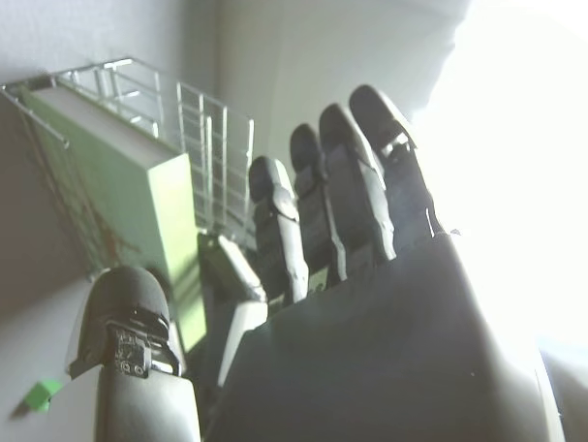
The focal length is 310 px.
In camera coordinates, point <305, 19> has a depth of 14 inches.
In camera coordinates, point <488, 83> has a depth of 13 inches.
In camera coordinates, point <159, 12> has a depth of 12 inches.
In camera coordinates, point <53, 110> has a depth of 9 inches.
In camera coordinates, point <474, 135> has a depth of 14 inches.
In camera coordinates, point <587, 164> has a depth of 13 inches.
